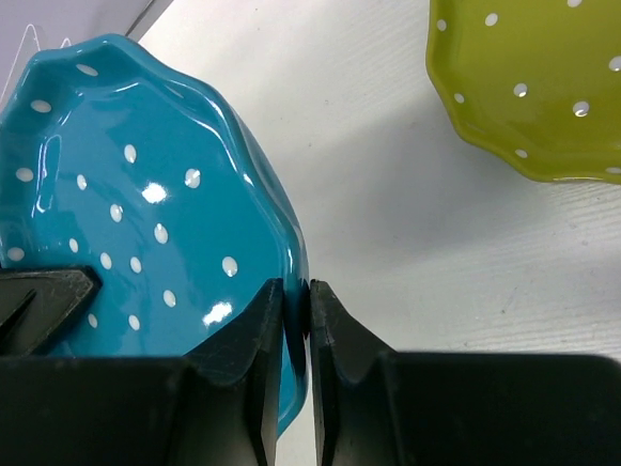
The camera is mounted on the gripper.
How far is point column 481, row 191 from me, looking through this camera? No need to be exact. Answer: 28 cm
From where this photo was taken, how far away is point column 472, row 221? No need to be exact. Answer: 29 cm
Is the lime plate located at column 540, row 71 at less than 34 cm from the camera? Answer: yes
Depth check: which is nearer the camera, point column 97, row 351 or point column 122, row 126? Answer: point column 122, row 126
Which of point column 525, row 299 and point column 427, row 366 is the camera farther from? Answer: point column 525, row 299
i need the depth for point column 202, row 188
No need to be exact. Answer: 16 cm
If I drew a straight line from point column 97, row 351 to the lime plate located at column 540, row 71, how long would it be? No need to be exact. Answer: 29 cm
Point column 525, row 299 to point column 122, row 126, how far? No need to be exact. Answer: 25 cm
